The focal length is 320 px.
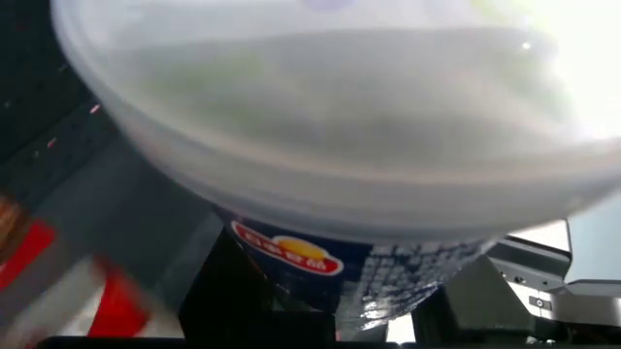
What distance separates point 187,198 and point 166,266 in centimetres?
7.2

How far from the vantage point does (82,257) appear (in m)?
0.283

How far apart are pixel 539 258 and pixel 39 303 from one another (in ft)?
1.790

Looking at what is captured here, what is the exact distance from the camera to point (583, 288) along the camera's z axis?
0.382m

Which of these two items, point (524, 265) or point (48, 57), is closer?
point (48, 57)

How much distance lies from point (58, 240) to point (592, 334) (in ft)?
1.849

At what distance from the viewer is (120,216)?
12.06 inches

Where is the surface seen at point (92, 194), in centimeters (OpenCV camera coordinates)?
(-22.1, 1.7, 32.2)

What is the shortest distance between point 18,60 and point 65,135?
0.254 ft

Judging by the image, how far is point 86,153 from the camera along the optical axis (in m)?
0.342

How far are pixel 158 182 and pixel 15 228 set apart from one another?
0.116 meters

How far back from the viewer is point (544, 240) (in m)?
0.420

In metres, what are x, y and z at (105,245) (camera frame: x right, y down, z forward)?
(-0.187, 0.062, 0.289)

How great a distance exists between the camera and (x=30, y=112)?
0.281 meters

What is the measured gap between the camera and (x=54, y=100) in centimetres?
29.7

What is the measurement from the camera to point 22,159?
28.6 centimetres

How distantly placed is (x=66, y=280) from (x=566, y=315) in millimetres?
521

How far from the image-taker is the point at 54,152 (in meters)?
0.311

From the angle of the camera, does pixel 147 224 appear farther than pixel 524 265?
No

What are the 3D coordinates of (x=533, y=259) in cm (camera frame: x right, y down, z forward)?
(29.4, 10.8, 41.6)
